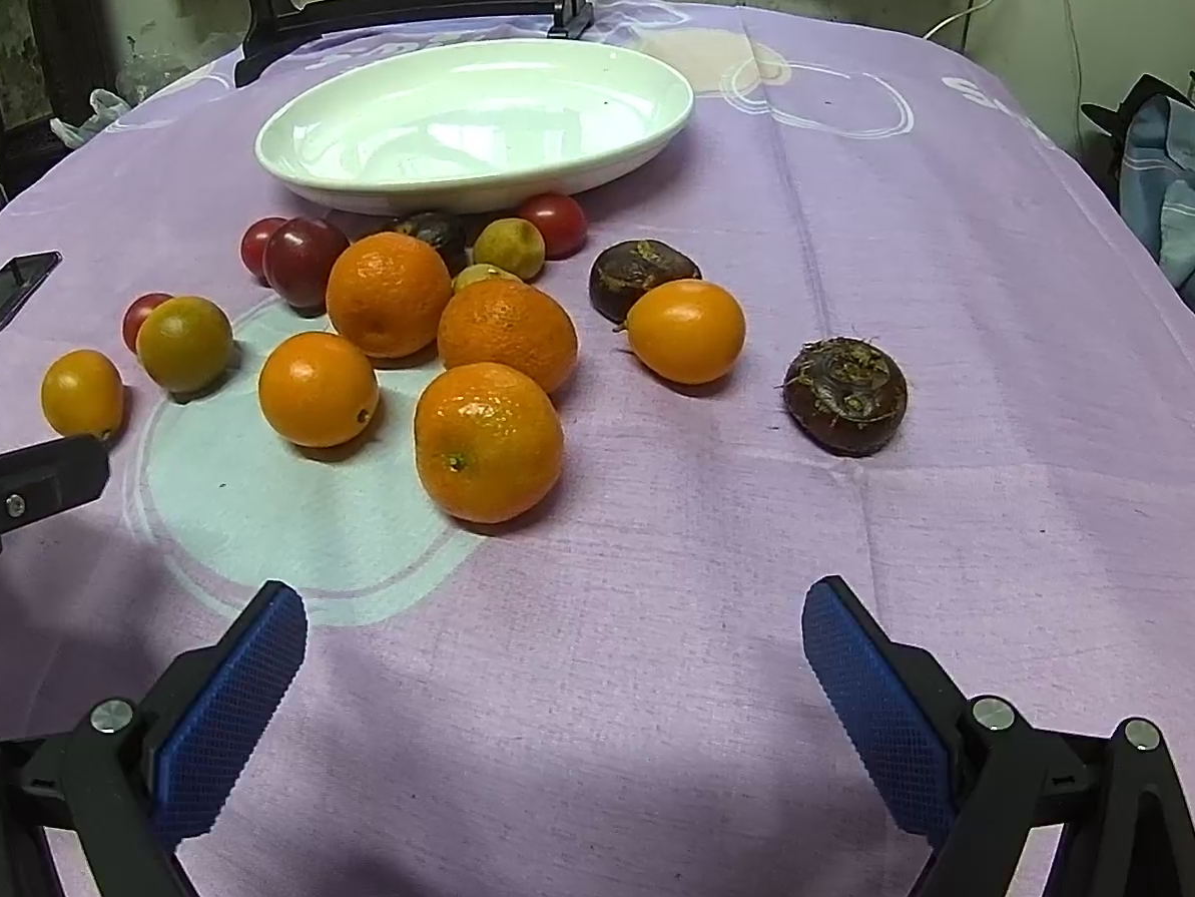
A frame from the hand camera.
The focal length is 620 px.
After a horizontal flip of the picture, which one should I tell a viewer is the leftmost, the dark brown fruit at pixel (845, 394) or the orange at pixel (490, 439)?
A) the dark brown fruit
B) the orange
=> A) the dark brown fruit
On a mirror-reversed display of this view, which side of the orange at pixel (490, 439) would the dark brown fruit at pixel (845, 394) show up on, left or right?
A) left
B) right
=> A) left
